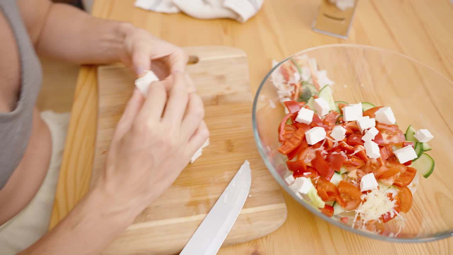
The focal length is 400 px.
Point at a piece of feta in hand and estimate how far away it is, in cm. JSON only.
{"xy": [145, 82], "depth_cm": 50.5}
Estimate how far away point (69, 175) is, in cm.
55.4
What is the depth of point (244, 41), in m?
0.70
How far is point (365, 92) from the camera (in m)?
0.62
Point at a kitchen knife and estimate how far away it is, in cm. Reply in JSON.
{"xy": [221, 215], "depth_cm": 50.2}
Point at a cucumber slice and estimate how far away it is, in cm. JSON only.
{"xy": [327, 96], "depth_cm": 56.7}
